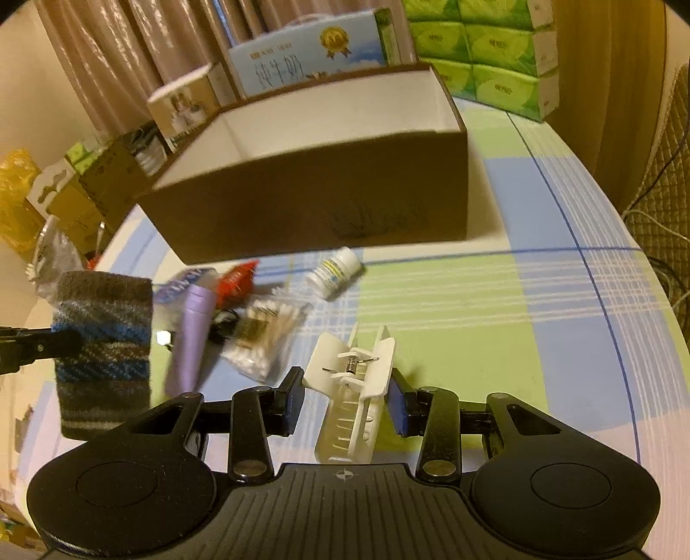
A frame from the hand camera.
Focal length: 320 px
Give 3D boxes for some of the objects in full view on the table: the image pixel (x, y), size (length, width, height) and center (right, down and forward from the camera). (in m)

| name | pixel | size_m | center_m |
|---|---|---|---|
| cotton swab pack | [259, 337] | [0.081, 0.049, 0.022] | [-0.071, 0.048, 0.274] |
| white pill bottle | [334, 273] | [0.050, 0.021, 0.022] | [-0.008, -0.005, 0.298] |

